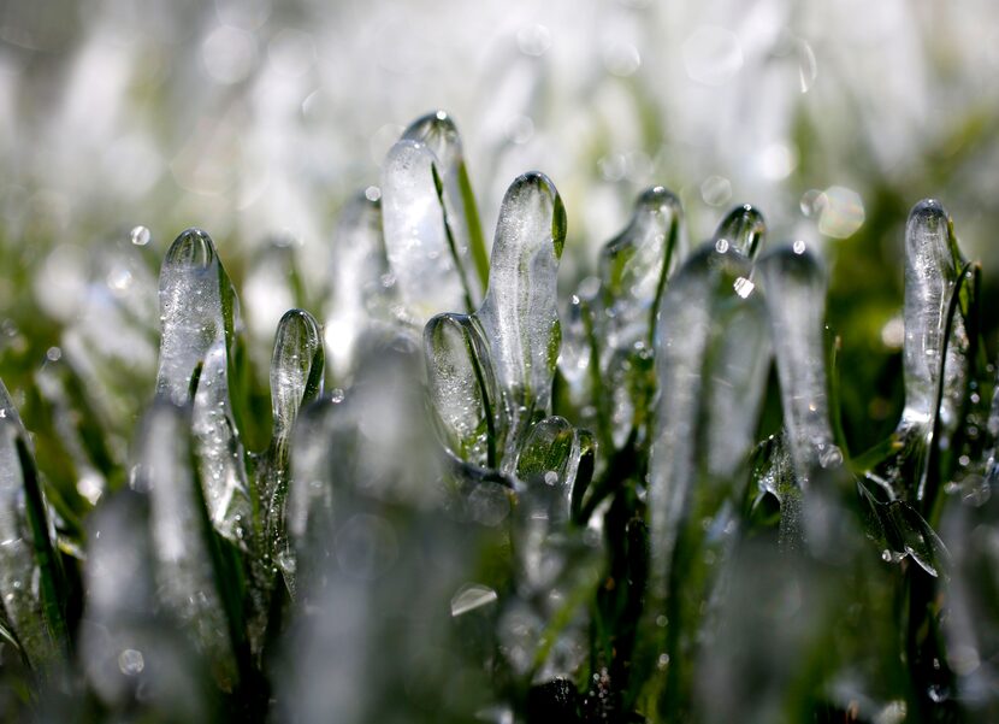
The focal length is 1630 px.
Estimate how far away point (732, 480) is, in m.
0.18
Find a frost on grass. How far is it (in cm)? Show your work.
Location: (205, 371)
Endpoints: (185, 231), (231, 537)
Size in the image = sqrt((231 - 185)^2 + (537 - 231)^2) = 309 px
Real size: about 3.6 cm
Depth = focal length * real size / size in the image = 1630 * 3.6 / 309 = 19.0 cm
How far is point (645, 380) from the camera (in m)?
0.20
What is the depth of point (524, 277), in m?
0.19
